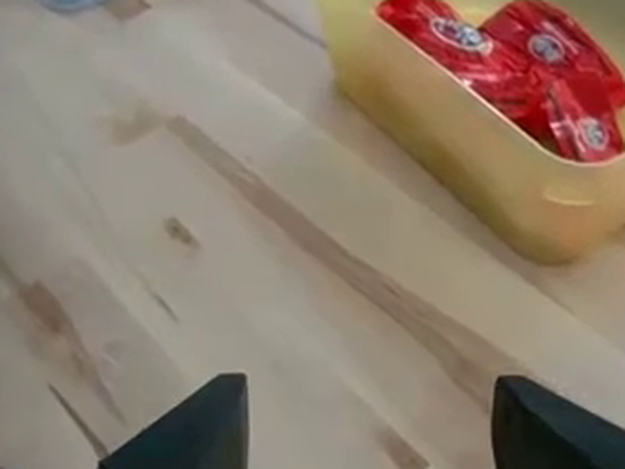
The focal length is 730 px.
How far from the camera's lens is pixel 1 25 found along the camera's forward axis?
1.485ft

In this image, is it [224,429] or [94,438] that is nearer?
[224,429]

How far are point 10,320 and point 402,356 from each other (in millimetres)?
165

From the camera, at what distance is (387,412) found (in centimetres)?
26.7

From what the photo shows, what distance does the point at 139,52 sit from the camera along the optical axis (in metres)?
0.425

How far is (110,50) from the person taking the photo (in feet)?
1.405

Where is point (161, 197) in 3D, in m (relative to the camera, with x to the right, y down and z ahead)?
(-0.071, -0.017, 0.348)

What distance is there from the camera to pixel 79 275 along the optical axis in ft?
1.050

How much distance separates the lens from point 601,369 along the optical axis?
27.4cm

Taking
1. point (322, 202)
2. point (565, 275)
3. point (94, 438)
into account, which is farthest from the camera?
point (322, 202)

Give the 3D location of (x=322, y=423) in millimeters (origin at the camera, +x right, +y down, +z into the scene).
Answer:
(4, 70, 266)

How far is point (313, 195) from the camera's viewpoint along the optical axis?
1.127 ft

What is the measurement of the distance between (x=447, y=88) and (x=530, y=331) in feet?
0.334

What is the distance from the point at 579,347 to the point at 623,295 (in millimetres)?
33

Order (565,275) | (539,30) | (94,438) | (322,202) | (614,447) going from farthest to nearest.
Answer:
(539,30) > (322,202) > (565,275) > (94,438) > (614,447)

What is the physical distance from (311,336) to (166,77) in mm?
191

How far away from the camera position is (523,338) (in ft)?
0.935

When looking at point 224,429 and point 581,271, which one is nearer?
point 224,429

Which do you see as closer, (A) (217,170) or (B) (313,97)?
(A) (217,170)

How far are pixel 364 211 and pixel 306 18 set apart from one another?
0.156 m

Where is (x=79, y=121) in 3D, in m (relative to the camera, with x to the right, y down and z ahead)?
(-0.122, -0.059, 0.389)

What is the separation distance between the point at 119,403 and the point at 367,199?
5.61 inches

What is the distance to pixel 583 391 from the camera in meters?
0.268
